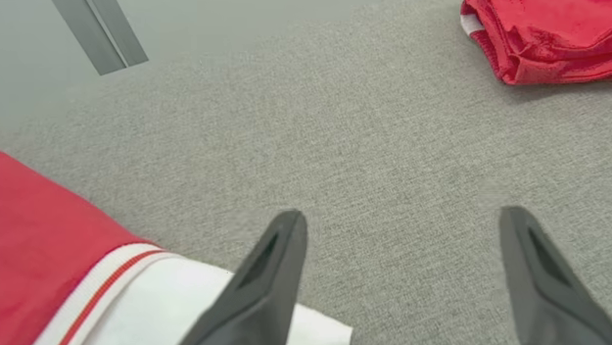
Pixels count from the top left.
Question: Answer this for the image: point x=566, y=58 closer to the camera than point x=100, y=315? Reply YES or NO.
Answer: NO

Question: How far is point x=590, y=137 located from point x=397, y=15? Tell me briefly.
Answer: Just about 8.3 inches.

Question: Okay, point x=557, y=50 versus point x=96, y=132: which one's closer to the camera? Tell me briefly.
Answer: Looks like point x=557, y=50.

